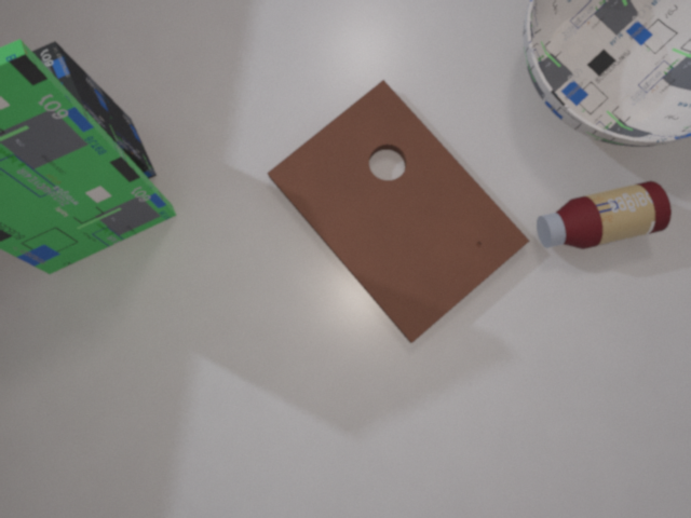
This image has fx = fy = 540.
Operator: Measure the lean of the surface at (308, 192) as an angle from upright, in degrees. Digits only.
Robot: 90
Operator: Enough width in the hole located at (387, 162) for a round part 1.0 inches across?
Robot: yes
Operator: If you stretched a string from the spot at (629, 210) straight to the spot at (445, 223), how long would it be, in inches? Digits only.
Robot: 6.2
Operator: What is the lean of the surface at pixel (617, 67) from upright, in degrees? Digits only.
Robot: 90
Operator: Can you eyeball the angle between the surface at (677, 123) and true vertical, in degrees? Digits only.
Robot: 36
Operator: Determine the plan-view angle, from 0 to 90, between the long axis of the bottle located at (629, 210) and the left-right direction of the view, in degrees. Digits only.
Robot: 13
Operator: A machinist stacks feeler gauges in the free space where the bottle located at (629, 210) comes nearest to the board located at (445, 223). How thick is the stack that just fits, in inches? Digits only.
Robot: 0.4
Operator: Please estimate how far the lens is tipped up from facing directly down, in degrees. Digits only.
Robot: 8
